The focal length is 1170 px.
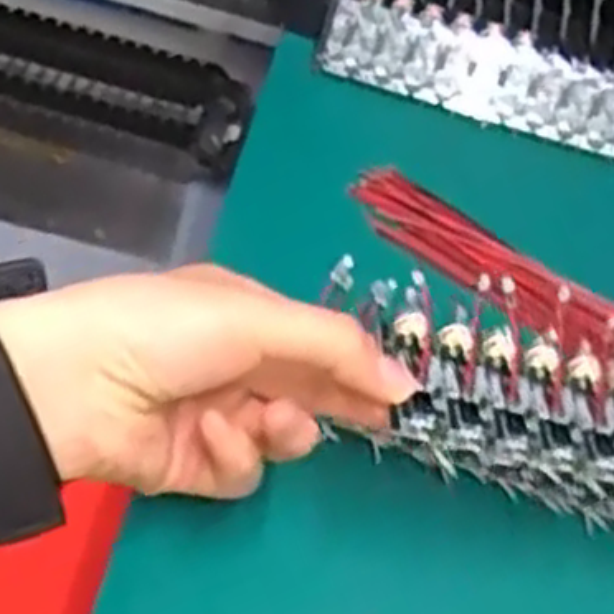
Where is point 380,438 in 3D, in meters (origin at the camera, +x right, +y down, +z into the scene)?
(0.026, 0.046, 0.421)

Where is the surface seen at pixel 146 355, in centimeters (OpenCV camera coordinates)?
(-4.4, 1.3, 31.9)

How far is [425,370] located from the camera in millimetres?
366

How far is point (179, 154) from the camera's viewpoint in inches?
39.97

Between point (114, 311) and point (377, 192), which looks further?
point (377, 192)

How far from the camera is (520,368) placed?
1.256 ft

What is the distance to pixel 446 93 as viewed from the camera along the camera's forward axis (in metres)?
0.593

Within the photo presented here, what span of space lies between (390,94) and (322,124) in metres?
0.043

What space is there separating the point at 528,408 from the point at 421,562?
7.1cm

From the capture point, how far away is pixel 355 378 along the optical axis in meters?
0.343

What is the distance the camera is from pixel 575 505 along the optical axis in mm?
425

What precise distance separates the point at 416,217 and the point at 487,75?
0.115m

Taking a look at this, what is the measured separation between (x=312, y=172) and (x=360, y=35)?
8.8 centimetres

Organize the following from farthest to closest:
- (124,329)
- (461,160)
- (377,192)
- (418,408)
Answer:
1. (461,160)
2. (377,192)
3. (418,408)
4. (124,329)

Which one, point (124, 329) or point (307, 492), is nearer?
point (124, 329)

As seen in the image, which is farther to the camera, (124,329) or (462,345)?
(462,345)

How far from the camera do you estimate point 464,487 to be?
0.423 meters

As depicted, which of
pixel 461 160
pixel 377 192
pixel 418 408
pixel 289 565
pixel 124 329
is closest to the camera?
pixel 124 329

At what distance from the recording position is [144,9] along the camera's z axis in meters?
1.116

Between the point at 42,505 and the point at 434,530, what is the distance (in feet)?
0.500

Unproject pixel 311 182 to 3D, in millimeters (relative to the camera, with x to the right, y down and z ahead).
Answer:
(2, -58, 544)

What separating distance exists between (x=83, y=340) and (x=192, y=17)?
86.8cm

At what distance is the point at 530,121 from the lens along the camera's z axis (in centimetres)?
59.4
